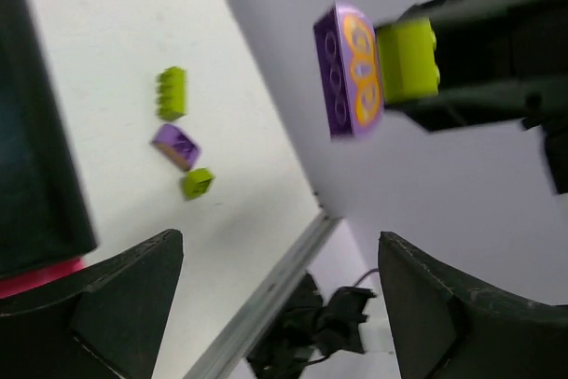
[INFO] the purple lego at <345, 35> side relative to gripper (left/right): right
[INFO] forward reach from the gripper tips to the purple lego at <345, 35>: 0.09 m
